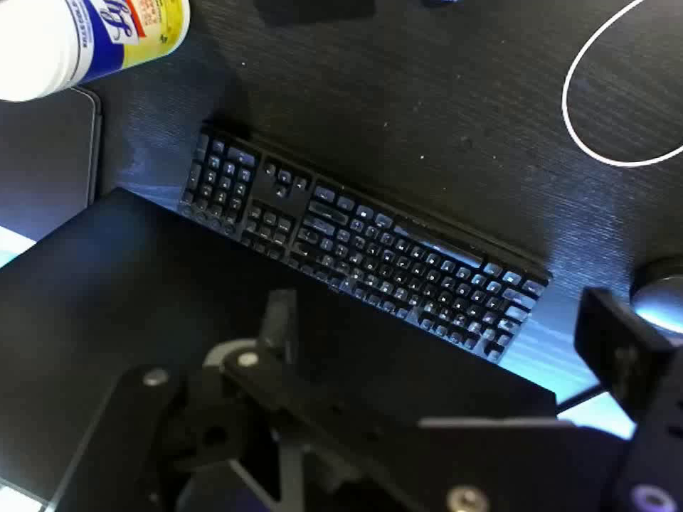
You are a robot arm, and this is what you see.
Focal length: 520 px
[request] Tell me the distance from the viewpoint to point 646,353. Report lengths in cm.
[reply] 12.6 centimetres
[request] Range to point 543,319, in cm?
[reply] 63.8 centimetres
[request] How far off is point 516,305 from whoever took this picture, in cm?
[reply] 59.8 centimetres
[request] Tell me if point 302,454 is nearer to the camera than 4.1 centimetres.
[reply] No
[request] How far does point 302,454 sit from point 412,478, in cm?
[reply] 2.8 centimetres
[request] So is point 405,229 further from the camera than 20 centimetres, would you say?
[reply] Yes
